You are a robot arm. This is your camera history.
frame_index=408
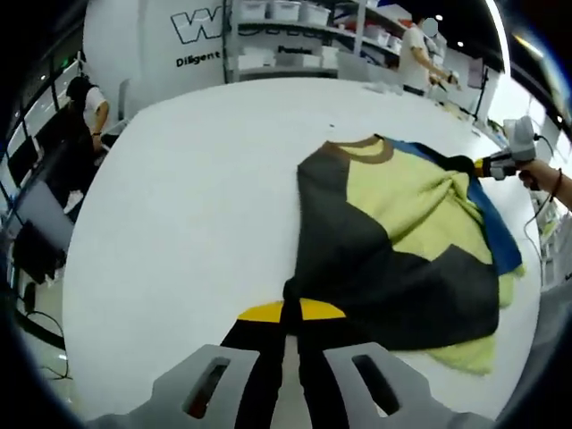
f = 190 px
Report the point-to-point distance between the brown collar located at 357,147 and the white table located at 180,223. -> 0.260m.
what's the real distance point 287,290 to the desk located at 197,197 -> 0.144m.
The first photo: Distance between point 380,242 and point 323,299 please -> 0.063m.
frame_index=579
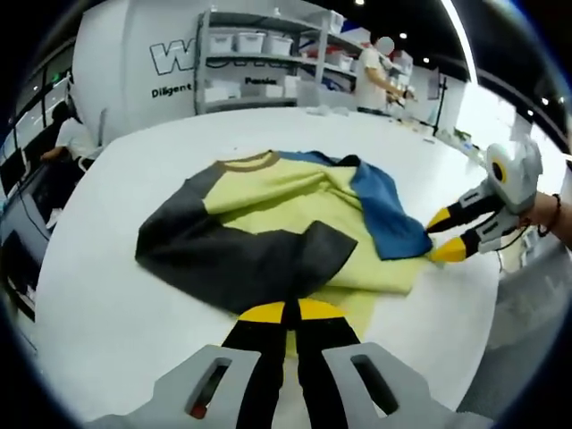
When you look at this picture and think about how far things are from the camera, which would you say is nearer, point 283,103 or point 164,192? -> Point 164,192.
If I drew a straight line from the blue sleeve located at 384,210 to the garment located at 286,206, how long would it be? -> 0.138m.
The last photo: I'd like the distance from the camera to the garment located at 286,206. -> 0.258m.
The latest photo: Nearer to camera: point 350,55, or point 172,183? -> Point 172,183.
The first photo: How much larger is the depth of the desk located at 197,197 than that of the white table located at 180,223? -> 0.025m.
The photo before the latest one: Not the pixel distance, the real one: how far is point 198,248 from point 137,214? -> 0.108m.
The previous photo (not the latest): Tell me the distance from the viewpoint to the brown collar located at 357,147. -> 0.267m.
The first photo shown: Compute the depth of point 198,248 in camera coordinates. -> 0.151m.
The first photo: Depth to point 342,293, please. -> 0.118m.
